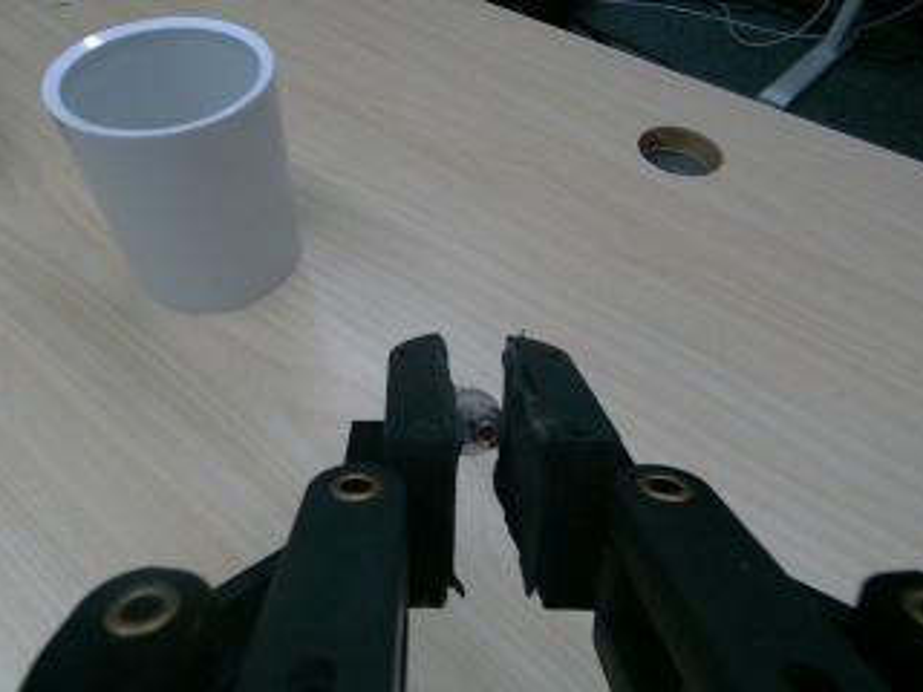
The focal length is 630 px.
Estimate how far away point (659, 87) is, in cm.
41.7
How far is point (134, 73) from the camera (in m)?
0.27
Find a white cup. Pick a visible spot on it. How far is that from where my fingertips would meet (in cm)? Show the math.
Where the fingertips would meet: at (466, 382), depth: about 11.2 cm
White cup: at (157, 90), depth: about 27.7 cm
Forward = object depth - fingertip depth = 27.7 - 11.2 = 16.5 cm
Right of the fingertips: about -12.4 cm
Down from the fingertips: about -11.9 cm
Distance = sqrt(forward^2 + right^2 + down^2) = sqrt(16.5^2 + (-12.4)^2 + (-11.9)^2) = 23.8 cm
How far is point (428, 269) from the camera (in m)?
0.31
